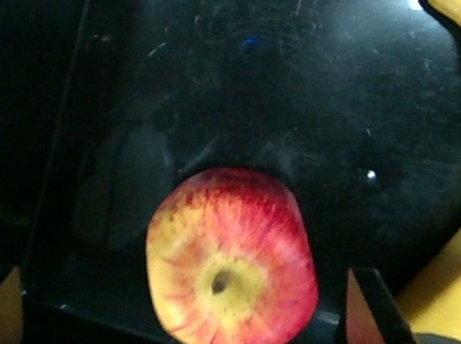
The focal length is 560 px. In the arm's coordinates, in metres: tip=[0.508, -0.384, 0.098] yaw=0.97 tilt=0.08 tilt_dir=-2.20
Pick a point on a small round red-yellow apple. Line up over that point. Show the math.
Small round red-yellow apple: pixel (233, 283)
Going straight down, the gripper lands at: (200, 256)
Offset right in the image ≈ 0.012 m
Offset up in the image ≈ -0.010 m
Image right, in the arm's axes = (cos(yaw), sin(yaw)) = (cos(0.97), sin(0.97)) = (0.565, 0.825)
Image up, in the arm's axes = (-sin(yaw), cos(yaw)) = (-0.825, 0.565)
Move = offset right × image right + offset up × image up = 0.012 × (0.565, 0.825) + (-0.010) × (-0.825, 0.565) = (0.015, 0.004) m
New position = tip + move = (0.508, -0.384) + (0.015, 0.004) = (0.523, -0.380) m
Distance to move = √(0.015² + 0.004²) = 0.016 m
Lined up before moving (within 0.02 m)? 0.016 < 0.02, so yes
